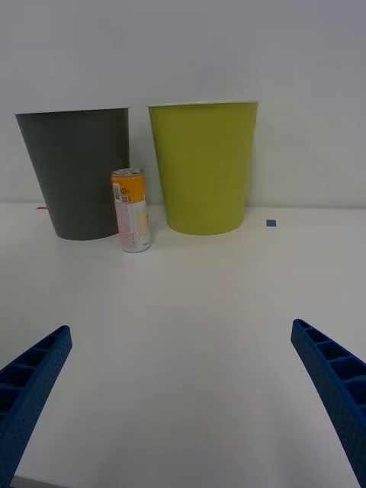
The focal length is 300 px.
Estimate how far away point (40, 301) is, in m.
0.394
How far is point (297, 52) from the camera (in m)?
0.551
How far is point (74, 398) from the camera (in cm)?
25.9
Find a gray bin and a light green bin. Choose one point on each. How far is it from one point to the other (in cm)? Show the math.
Gray bin: pixel (76, 172), depth ≈ 50.4 cm
Light green bin: pixel (203, 166), depth ≈ 50.0 cm
Gap across the image ≈ 21.4 cm
Depth gap = 50.4 − 50.0 = 0.4 cm
Total distance = √(gap across the image² + depth gap²) = √(21.4² + 0.4²) = 21.4 cm
